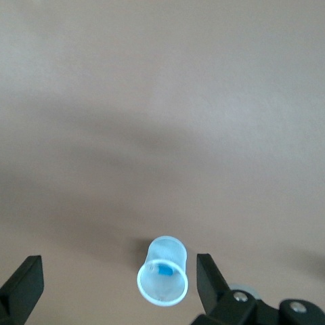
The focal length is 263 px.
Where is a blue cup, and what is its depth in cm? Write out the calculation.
Pixel: (163, 280)
Endpoints: (162, 236), (162, 306)
Apparent size = 306 − 236 = 70 px
Physical size ≈ 13.1 cm
Distance = focal length × physical size ÷ apparent size = 263 × 13.1 ÷ 70 = 49.2 cm
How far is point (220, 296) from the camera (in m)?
0.11
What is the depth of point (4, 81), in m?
0.58
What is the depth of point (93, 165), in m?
0.56
